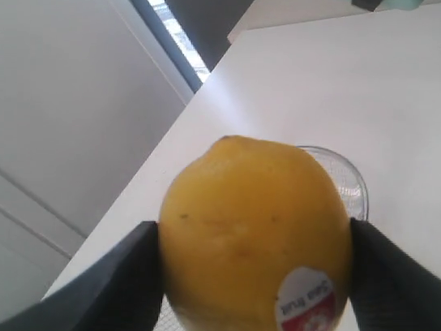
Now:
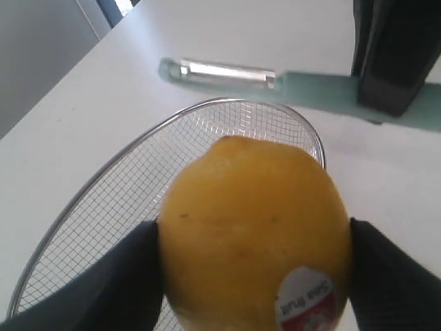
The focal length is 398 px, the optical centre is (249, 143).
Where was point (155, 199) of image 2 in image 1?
hidden
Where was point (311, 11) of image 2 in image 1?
[358, 63]
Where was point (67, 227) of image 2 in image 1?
hidden
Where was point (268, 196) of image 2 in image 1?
moved
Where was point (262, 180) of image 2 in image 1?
moved
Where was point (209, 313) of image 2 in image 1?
moved
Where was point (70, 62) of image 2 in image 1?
[163, 128]
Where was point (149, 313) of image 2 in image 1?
on the gripper
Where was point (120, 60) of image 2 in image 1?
[203, 126]
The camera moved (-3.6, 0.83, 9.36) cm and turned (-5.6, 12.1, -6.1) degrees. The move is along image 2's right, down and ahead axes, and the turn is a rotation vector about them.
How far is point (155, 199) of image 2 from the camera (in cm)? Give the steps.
Match in image 1: hidden, so can't triangulate
Estimated depth: about 41.0 cm
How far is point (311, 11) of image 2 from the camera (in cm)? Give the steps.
Match in image 1: (358, 63)
Lens distortion: small
Corrected for the turn = (358, 63) rotated by (5.6, -12.1, 6.1) degrees = (283, 33)
Parallax in x = 283 - 311 = -28 px
Pixels from centre = 283 - 249 = 34 px
Depth = (focal length * move right - pixels from centre * move ahead) / parallax = (398 * (-3.6) - 34 * 9.36) / (-28) = (-1432.8 - 318.24) / (-28) = -1751.04 / (-28) = 62.5 cm
